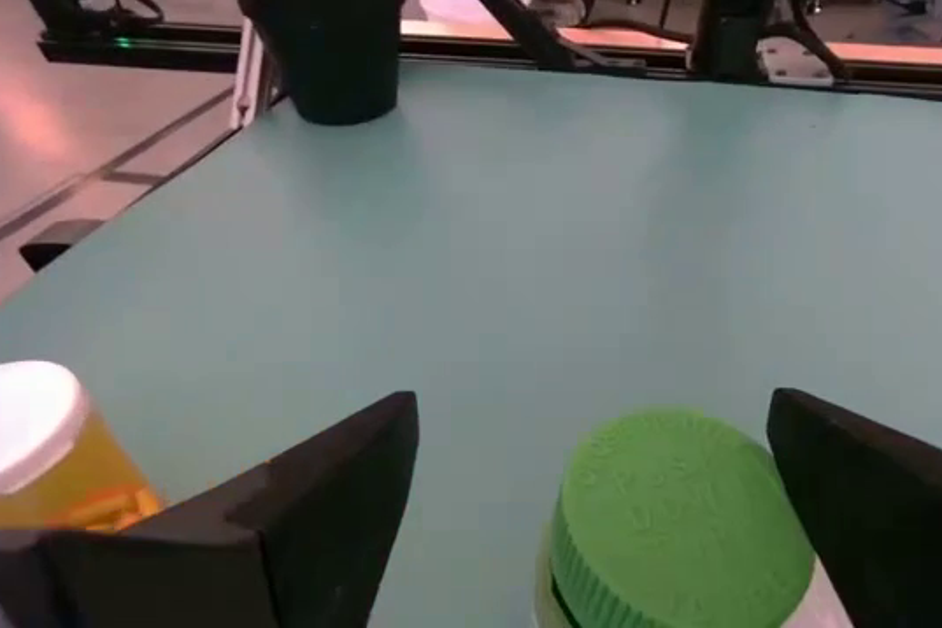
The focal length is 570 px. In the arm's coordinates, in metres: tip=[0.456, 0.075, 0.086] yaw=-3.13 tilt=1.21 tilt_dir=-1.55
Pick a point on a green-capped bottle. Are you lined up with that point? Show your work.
Green-capped bottle: pixel (679, 520)
Where the gripper would land if it went straight down: (578, 617)
Gap right in the picture ~ 0.013 m
Gap up in the picture ~ -0.022 m (as if seen from straight overhead; perspective puts the point's pixel above the landing spot)
Picture right, in the arm's axes = (cos(yaw), sin(yaw)) = (cos(-3.13), sin(-3.13)) = (-1.000, -0.012)
Picture up, in the arm's axes = (-sin(yaw), cos(yaw)) = (0.012, -1.000)
Move = gap right * picture right + gap up * picture up = 0.013 * (-1.000, -0.012) + (-0.022) * (0.012, -1.000) = (-0.013, 0.022) m
Target = tip + move = (0.456, 0.075) + (-0.013, 0.022) = (0.443, 0.097) m
Distance to move = sqrt((-0.013)**2 + 0.022**2) = 0.026 m
Lined up (within 0.02 m)? 0.026 >= 0.02, so no
